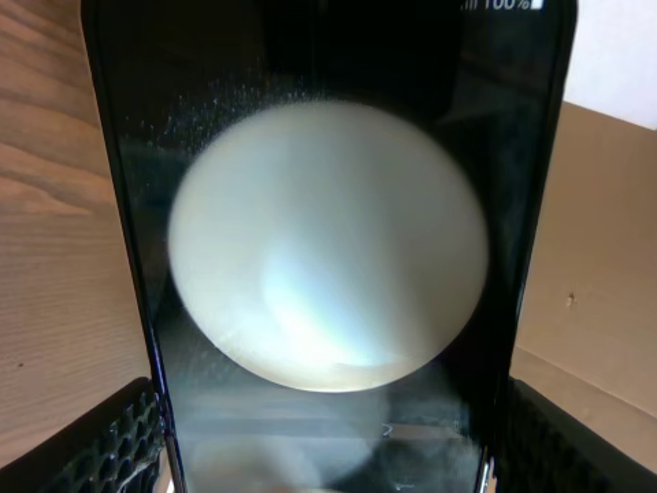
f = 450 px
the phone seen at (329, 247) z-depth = 8.1 cm.
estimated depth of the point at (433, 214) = 7.8 cm.
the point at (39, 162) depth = 22.0 cm.
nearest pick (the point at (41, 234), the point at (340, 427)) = The point at (340, 427).
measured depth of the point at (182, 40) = 6.9 cm.
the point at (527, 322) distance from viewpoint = 75.1 cm.
